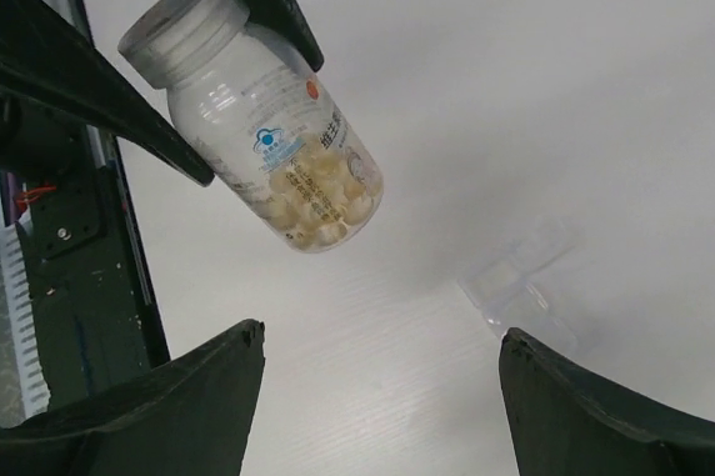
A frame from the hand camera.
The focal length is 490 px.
(1) Is the bottle at column 249, row 103 at a distance of less than 4 centimeters from the tips of the gripper fingers?
Solution: Nope.
